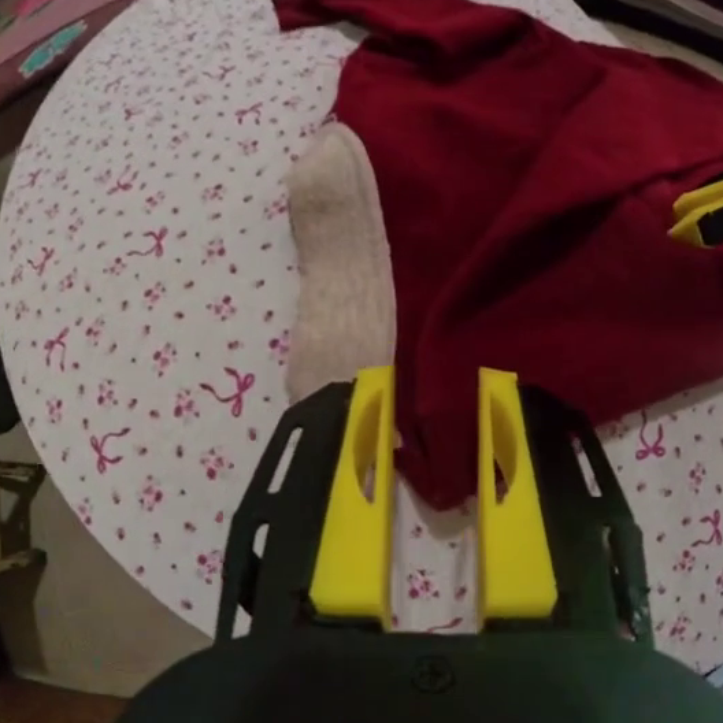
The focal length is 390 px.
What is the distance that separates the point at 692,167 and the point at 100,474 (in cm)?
55.1

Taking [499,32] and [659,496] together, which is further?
[499,32]

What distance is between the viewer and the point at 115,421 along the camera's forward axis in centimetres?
22.9

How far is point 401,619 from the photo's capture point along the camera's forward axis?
7.35 inches

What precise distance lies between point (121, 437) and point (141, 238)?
0.146 metres

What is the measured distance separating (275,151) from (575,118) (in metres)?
0.260

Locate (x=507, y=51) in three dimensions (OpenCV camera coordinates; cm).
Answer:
(13.1, -32.0, 30.0)

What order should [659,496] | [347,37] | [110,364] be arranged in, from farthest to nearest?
[347,37]
[110,364]
[659,496]

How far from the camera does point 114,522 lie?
0.691 ft

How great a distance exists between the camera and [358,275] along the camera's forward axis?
0.239 meters

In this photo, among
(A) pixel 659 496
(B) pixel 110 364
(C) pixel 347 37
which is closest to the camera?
(A) pixel 659 496

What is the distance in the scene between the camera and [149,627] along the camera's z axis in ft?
0.637

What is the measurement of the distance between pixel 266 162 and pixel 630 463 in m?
0.344

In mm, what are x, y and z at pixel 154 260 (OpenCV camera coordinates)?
(-154, -73, 261)

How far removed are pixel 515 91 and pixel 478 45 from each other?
61 millimetres

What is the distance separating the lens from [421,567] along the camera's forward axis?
7.70 inches

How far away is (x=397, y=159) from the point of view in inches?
9.64

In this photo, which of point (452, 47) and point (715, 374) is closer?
point (715, 374)

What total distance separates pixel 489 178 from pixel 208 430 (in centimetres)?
25.3

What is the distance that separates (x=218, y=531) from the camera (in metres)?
0.207

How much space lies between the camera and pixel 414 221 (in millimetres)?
242

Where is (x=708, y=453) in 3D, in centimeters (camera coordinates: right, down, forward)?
(24.7, 6.7, 19.8)

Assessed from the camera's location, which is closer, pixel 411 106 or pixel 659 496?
pixel 659 496
